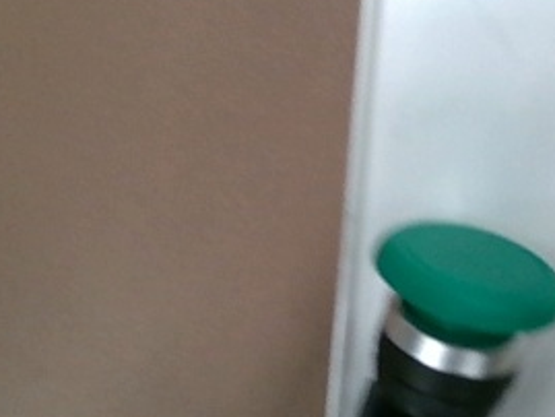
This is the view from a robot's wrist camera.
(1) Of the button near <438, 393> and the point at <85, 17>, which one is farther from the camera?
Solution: The point at <85, 17>
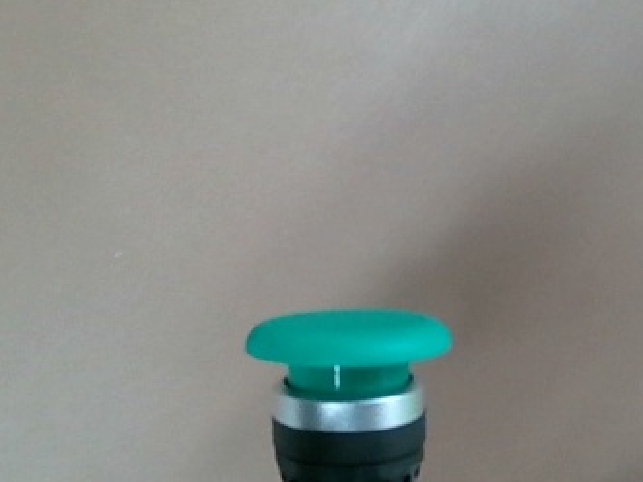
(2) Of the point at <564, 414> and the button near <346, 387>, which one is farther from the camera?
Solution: The point at <564, 414>
